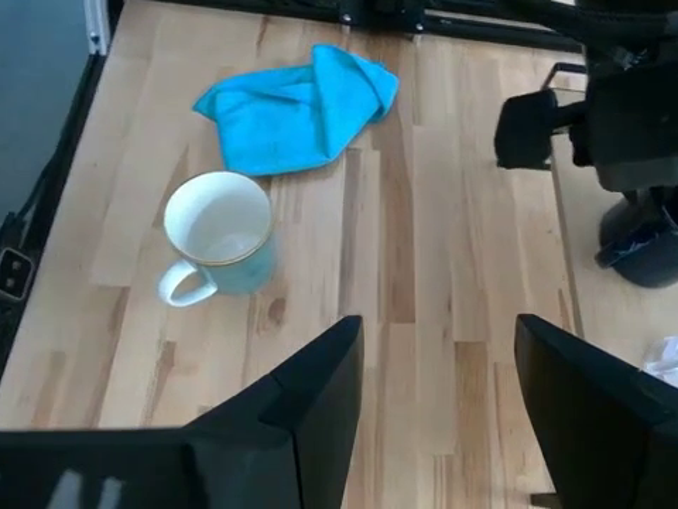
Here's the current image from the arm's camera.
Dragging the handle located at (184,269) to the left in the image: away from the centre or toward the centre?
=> Away from the centre.
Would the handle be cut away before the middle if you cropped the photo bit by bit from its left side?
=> Yes.
